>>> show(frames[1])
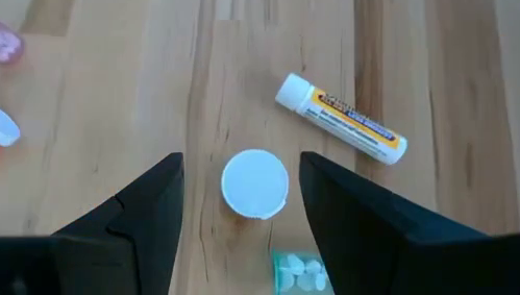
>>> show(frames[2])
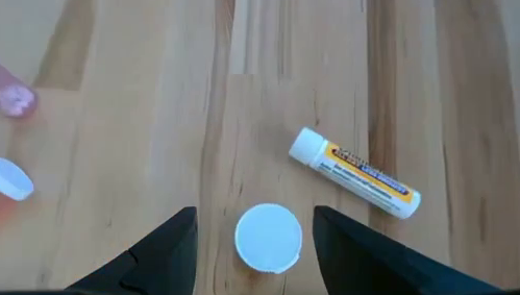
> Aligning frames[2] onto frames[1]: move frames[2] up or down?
up
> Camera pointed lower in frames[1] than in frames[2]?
yes
